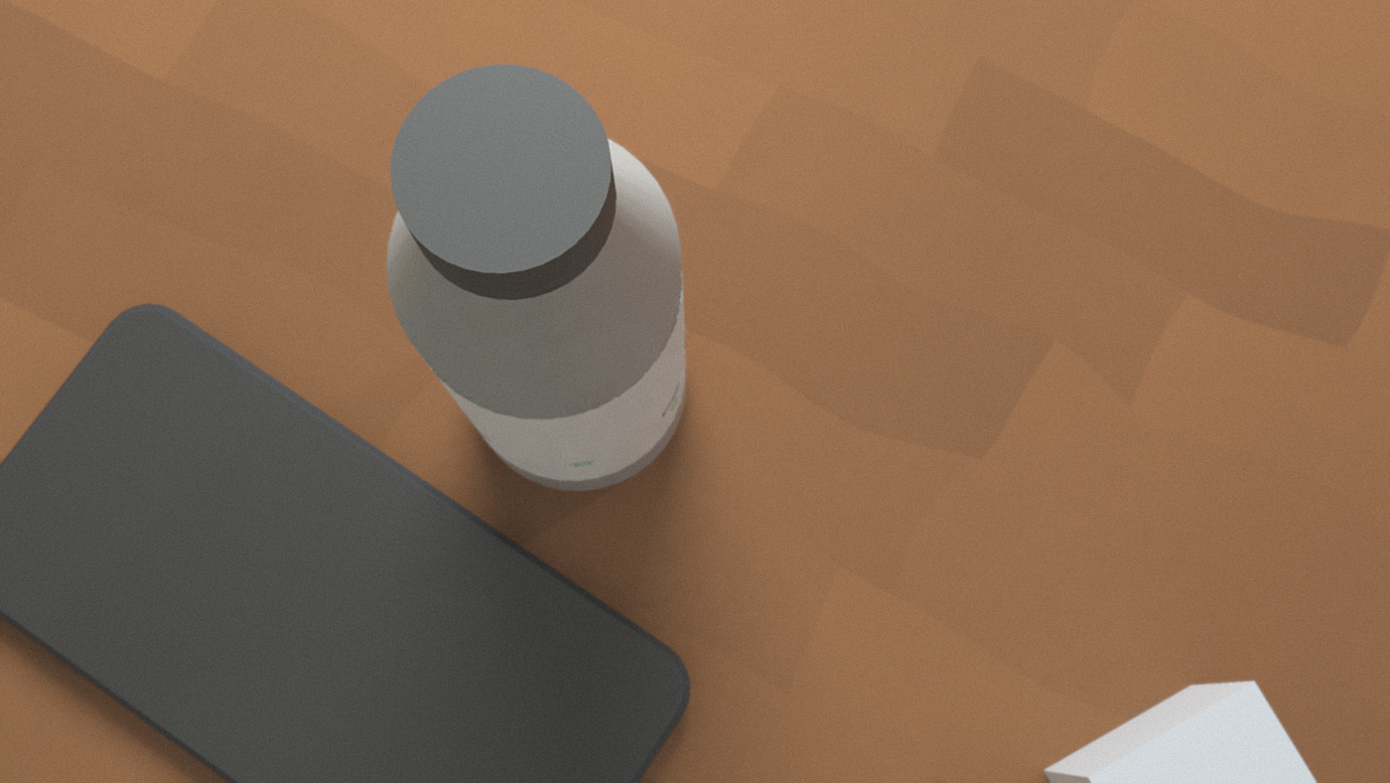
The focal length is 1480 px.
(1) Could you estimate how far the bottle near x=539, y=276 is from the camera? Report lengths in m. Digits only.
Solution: 0.202
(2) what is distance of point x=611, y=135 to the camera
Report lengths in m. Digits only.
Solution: 0.345
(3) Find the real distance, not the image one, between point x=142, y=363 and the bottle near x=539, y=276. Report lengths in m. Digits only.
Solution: 0.159
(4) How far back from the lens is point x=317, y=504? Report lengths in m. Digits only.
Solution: 0.319
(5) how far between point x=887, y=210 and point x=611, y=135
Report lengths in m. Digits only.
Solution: 0.066
